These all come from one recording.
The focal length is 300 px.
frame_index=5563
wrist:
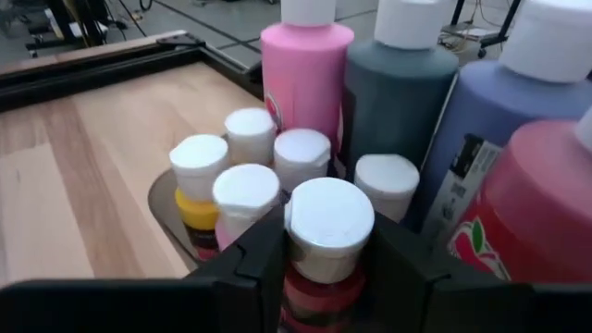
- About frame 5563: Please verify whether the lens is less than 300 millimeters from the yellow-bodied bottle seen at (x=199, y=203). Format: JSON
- {"value": true}
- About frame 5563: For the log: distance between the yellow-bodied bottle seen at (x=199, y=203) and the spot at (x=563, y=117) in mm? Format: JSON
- {"value_mm": 141}
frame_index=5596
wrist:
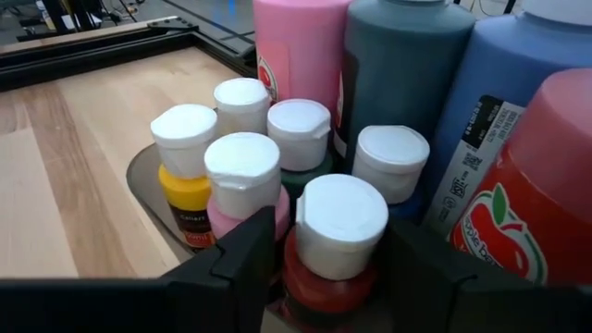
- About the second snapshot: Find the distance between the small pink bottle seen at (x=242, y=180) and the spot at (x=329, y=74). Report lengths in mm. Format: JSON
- {"value_mm": 76}
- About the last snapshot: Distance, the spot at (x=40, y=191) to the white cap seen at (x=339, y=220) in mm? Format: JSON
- {"value_mm": 256}
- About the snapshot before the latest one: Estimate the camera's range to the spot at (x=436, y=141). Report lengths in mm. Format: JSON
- {"value_mm": 135}
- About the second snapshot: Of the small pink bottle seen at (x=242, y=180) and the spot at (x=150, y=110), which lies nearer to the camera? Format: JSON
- {"value": "small pink bottle seen at (x=242, y=180)"}
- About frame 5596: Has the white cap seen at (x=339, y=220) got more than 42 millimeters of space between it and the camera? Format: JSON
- {"value": true}
